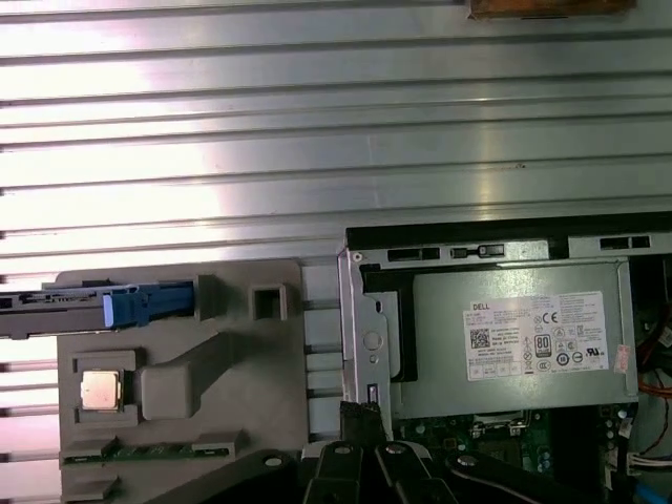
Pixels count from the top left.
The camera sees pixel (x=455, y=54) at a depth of 38.9 centimeters.
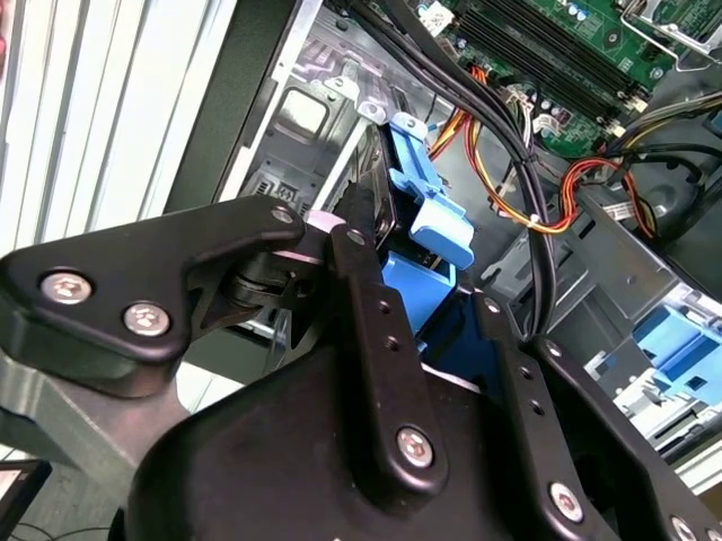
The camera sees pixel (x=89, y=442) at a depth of 6.3 centimeters.
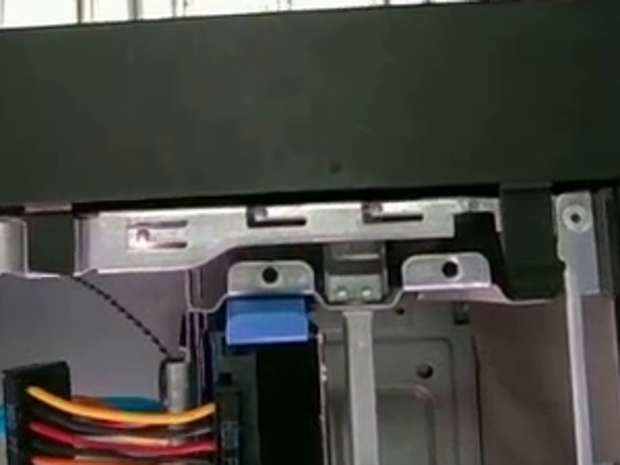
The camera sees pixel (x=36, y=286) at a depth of 31.8 centimeters.
